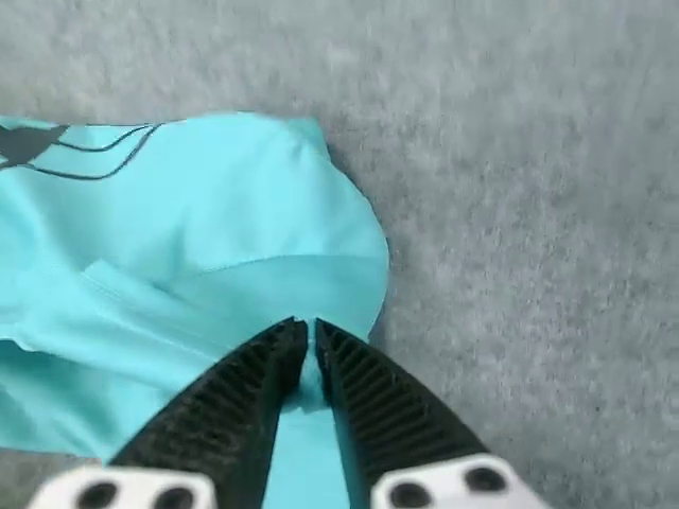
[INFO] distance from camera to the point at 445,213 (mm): 249
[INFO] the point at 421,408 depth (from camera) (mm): 96
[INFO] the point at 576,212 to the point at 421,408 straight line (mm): 188
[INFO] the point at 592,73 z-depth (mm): 241
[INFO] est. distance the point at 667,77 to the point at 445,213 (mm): 128
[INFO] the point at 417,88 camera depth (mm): 248
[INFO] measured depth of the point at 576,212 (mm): 244
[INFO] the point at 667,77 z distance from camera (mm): 239
